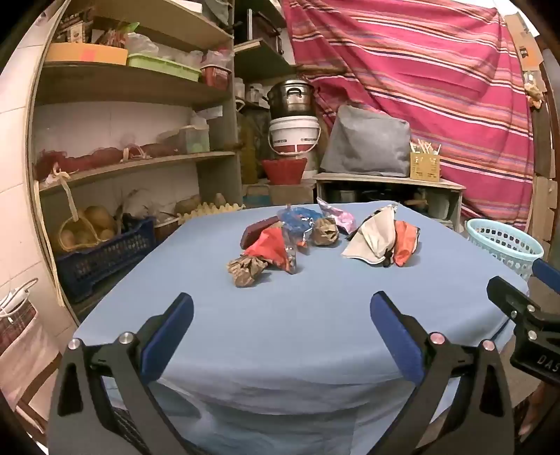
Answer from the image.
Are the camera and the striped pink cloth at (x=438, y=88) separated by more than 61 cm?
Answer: Yep.
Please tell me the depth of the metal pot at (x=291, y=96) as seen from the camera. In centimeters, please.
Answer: 103.8
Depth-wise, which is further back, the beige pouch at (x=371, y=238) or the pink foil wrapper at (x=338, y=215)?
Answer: pink foil wrapper
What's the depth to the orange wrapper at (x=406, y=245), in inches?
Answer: 11.4
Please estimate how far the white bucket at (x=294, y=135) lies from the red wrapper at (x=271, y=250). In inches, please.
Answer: 38.2
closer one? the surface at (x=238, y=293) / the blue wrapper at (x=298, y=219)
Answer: surface at (x=238, y=293)
